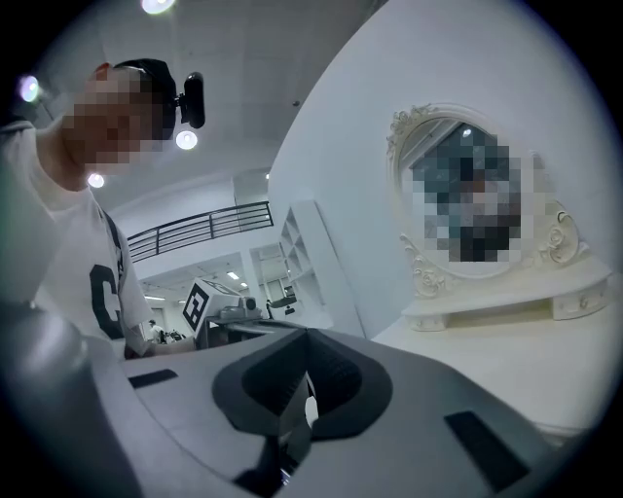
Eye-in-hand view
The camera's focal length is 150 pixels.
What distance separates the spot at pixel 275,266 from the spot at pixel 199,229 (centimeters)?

247.2cm

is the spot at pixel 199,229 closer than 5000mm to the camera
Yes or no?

yes

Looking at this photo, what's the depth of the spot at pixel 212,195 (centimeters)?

362.4cm

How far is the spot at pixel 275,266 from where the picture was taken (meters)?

4.663m

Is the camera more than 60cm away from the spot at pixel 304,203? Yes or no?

yes

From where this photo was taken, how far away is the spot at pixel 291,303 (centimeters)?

236.0cm

